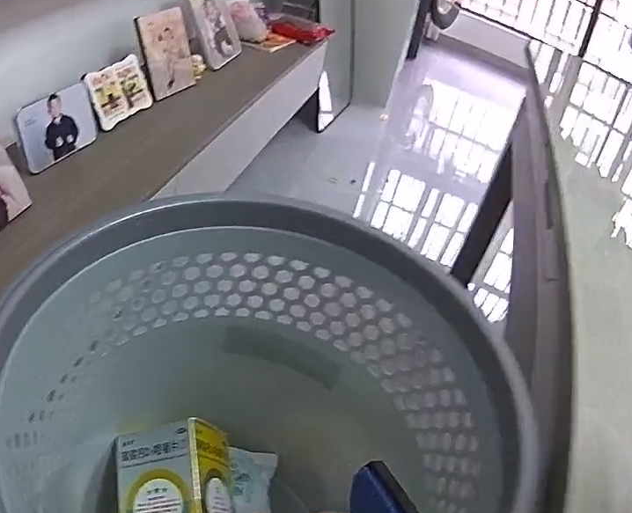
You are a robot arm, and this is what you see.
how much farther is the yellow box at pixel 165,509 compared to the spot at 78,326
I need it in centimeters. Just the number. 5.0
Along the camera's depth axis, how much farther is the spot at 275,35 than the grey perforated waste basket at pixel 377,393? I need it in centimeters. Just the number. 125.3
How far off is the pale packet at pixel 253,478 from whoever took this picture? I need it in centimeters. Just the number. 40.1
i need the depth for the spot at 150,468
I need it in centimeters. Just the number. 34.1
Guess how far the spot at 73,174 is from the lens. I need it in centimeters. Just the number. 84.7
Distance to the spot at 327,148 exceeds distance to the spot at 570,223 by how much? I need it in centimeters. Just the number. 157.6
